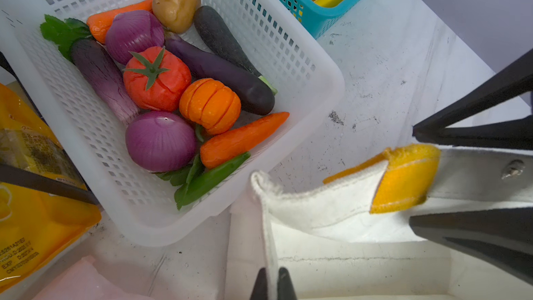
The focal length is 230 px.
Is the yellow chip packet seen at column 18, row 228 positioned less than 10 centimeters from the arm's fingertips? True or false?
False
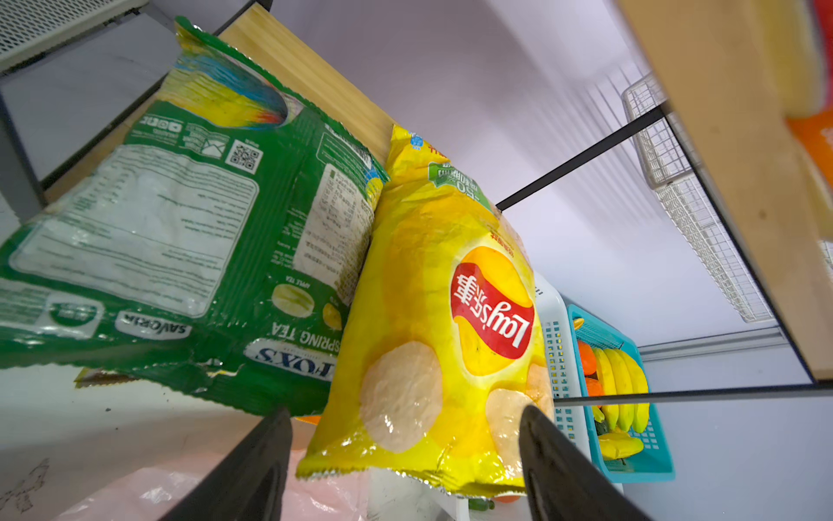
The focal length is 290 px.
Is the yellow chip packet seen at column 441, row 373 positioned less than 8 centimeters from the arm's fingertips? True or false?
True
